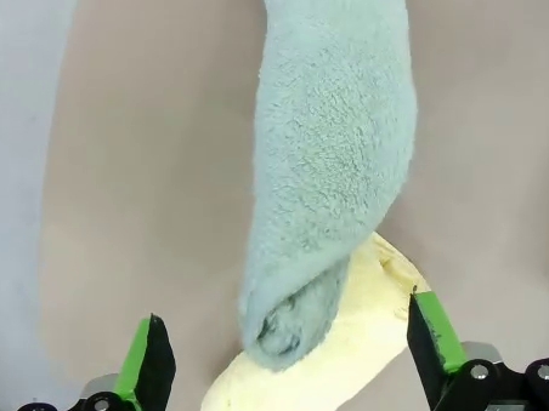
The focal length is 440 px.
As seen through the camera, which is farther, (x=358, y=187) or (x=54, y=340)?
(x=54, y=340)

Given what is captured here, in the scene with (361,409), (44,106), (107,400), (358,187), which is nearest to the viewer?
(107,400)

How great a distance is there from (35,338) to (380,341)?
195.8 centimetres

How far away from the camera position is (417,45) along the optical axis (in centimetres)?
25.8

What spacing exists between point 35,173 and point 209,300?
1.293 meters

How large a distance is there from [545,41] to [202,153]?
0.831 feet

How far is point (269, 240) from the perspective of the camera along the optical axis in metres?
0.115

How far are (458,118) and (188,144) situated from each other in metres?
0.187

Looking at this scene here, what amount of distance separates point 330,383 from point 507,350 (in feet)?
0.548

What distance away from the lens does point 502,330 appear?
12.72 inches

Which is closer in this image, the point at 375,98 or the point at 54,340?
the point at 375,98

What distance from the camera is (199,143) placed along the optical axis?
0.306m

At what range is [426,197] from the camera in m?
0.294

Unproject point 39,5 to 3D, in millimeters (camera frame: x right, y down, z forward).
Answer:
(-726, -626, 1137)

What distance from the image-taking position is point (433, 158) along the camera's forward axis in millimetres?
283

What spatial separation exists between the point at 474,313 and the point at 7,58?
1492 mm

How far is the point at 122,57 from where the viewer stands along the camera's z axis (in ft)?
0.955

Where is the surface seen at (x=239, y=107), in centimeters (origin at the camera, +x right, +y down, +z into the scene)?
(-2.3, -6.6, 29.2)

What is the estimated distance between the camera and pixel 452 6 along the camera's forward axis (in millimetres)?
245

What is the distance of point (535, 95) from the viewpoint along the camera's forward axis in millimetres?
254

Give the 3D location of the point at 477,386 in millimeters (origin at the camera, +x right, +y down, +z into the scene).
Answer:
(49, 43, 91)

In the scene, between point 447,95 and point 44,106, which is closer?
point 447,95

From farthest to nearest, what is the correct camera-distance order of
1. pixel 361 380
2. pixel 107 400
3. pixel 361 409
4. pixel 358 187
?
pixel 361 409
pixel 361 380
pixel 358 187
pixel 107 400
